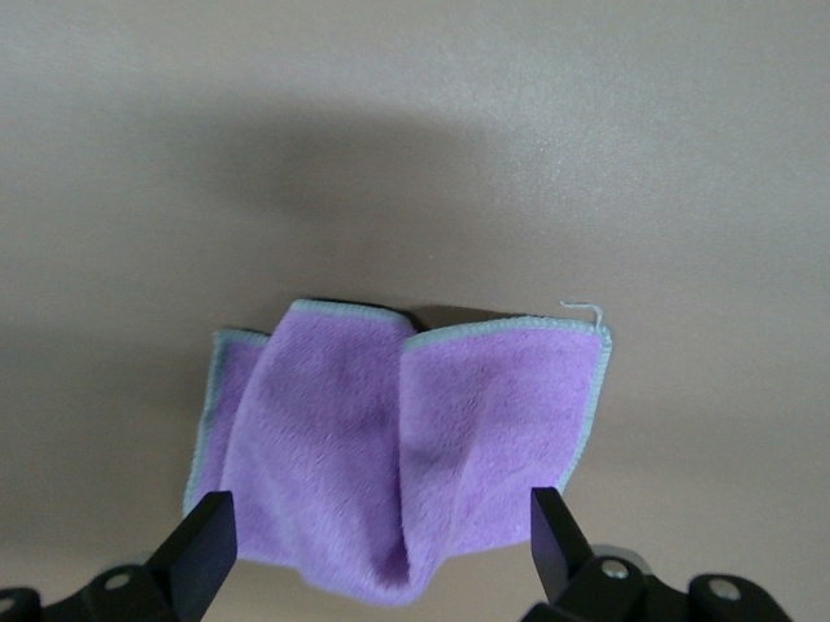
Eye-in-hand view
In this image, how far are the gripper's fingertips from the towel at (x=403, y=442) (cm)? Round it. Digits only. 4
